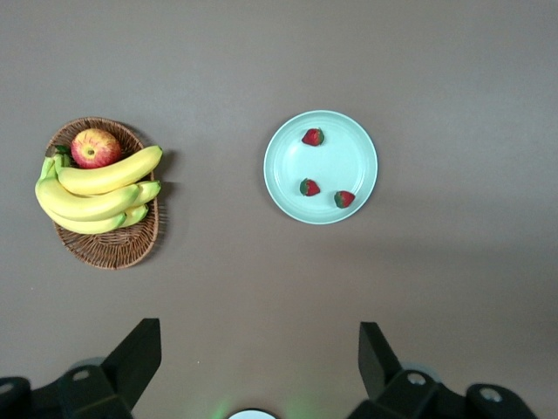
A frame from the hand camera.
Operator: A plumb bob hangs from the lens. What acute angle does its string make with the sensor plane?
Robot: 79 degrees.
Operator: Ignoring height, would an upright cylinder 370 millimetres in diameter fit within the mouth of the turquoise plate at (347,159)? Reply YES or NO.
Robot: NO.
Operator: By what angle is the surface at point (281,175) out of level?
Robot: 20 degrees.
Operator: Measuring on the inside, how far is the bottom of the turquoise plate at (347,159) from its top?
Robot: 19 millimetres.
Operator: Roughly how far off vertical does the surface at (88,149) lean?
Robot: 81 degrees.
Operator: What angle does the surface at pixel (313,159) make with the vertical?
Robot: 89 degrees.
